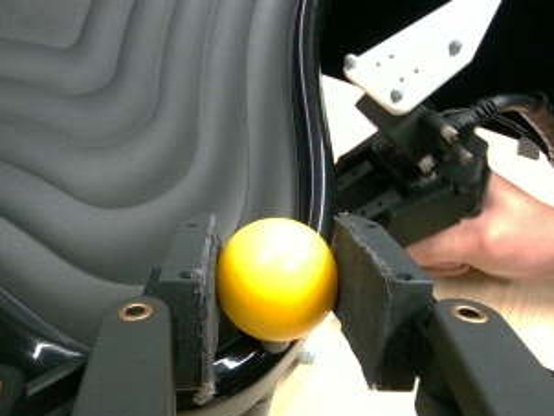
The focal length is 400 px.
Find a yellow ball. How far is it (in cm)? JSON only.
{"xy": [276, 279], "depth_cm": 8.9}
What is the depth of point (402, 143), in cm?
19.1
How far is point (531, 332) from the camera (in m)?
0.261
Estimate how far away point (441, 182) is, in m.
0.200
